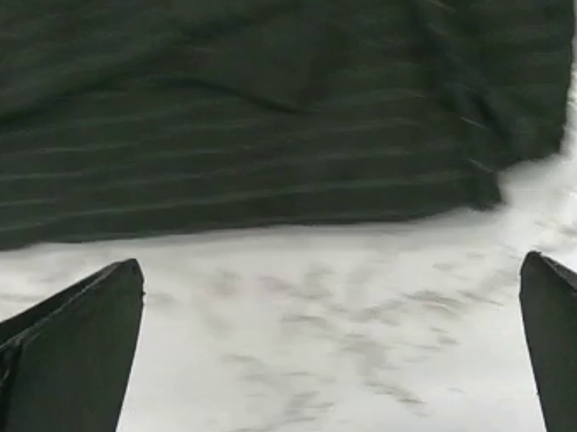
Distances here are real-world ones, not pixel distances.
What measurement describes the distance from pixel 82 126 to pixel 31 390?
0.706 ft

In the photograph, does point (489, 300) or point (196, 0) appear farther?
point (196, 0)

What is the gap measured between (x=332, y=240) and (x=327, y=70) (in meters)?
0.070

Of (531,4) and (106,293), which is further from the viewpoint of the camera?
(531,4)

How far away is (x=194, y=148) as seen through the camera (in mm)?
285

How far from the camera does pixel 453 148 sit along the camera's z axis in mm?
241

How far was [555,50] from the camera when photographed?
0.244m

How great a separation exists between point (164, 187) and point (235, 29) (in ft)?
0.241

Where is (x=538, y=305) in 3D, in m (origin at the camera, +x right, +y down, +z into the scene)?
(0.051, 0.018, 0.134)

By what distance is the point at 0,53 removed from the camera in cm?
30.8

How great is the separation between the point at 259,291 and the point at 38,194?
4.24 inches

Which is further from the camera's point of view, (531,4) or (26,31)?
(26,31)

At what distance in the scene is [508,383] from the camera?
25.0 centimetres

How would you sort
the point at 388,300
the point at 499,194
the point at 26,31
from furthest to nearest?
the point at 26,31
the point at 388,300
the point at 499,194

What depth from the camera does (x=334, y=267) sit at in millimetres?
275

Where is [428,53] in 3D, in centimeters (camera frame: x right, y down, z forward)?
(5.4, -6.3, 25.3)

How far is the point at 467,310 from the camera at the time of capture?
257 mm

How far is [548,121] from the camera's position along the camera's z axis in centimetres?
24.0

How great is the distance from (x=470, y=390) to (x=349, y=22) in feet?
0.502

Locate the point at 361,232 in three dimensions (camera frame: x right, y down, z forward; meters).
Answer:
(0.030, 0.007, 0.272)

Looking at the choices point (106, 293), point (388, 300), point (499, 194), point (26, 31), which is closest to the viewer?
point (106, 293)

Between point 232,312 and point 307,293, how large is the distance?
34 mm

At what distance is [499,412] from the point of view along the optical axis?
251mm
